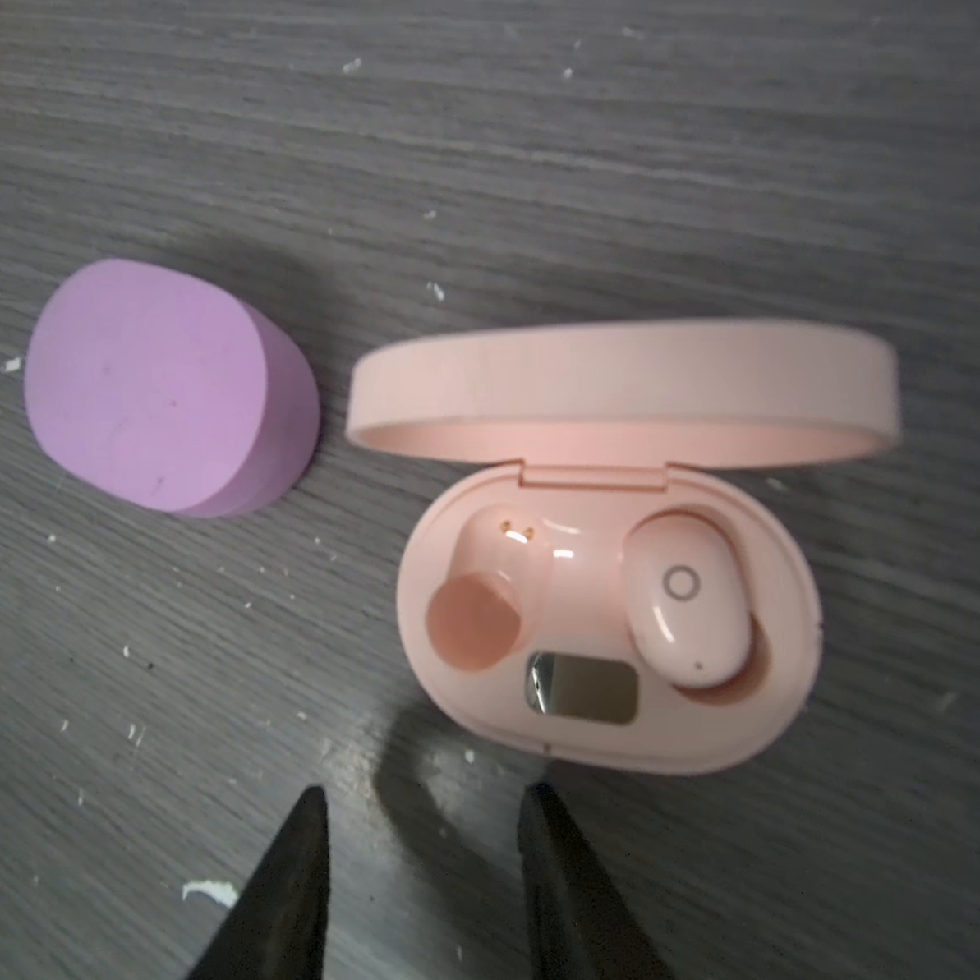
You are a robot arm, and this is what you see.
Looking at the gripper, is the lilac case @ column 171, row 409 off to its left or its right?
left

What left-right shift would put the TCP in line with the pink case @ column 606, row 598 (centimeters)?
right by 2.6 centimeters

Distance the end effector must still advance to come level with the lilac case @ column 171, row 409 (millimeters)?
32 millimeters

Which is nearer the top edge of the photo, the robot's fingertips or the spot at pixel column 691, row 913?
the robot's fingertips

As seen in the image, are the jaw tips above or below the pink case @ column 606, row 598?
below

